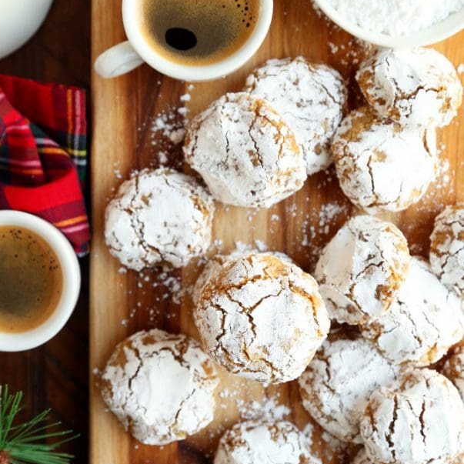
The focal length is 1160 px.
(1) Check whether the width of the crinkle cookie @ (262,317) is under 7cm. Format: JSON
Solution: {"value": true}
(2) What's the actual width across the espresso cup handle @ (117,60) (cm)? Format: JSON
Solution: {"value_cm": 1.3}
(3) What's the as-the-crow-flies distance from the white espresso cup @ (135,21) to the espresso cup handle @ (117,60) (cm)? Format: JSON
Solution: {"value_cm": 1.9}
